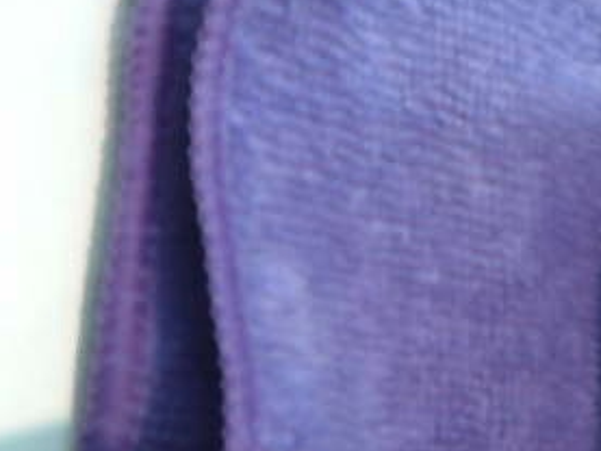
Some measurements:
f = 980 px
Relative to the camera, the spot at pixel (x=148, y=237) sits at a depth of 11.2 cm.
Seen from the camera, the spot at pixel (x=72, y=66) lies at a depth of 11.6 cm.
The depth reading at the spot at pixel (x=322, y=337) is 12.0 cm.
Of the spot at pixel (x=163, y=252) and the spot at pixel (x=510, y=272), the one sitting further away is the spot at pixel (x=510, y=272).
